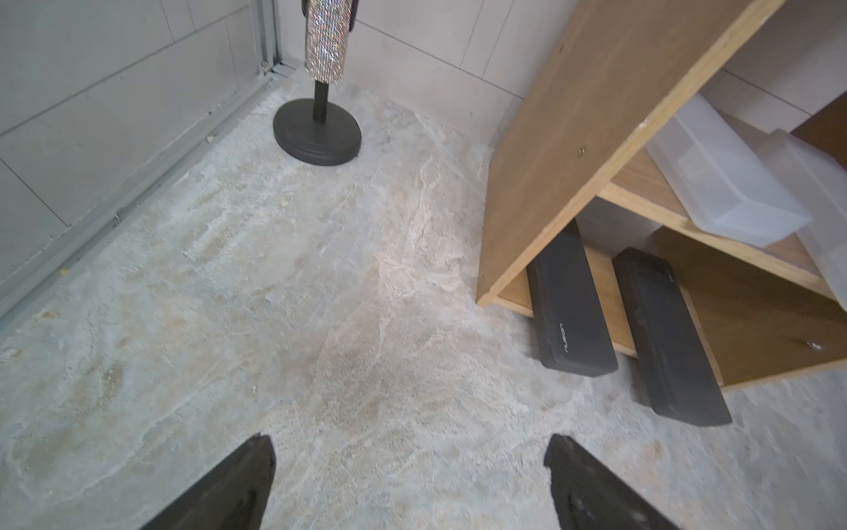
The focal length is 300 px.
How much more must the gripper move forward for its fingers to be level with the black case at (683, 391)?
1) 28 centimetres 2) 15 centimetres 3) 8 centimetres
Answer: 2
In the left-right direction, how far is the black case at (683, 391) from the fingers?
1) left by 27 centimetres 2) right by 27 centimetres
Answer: 2
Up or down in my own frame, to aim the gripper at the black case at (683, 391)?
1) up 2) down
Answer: 2
